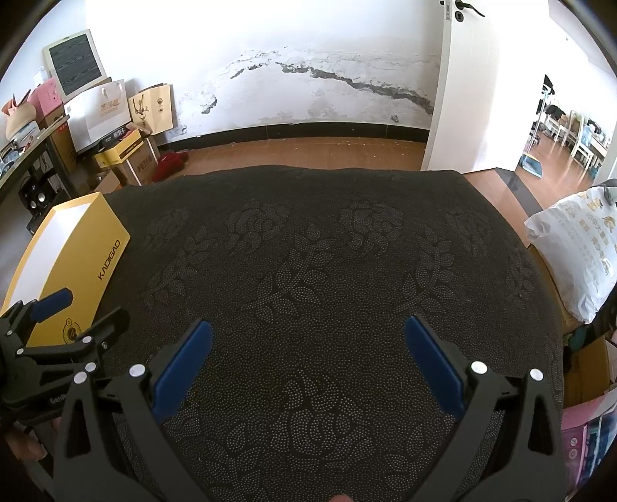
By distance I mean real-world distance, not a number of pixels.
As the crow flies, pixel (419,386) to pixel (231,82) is 1654 mm.
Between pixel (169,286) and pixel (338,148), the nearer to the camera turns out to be pixel (169,286).
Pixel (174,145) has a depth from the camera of 1469 mm.
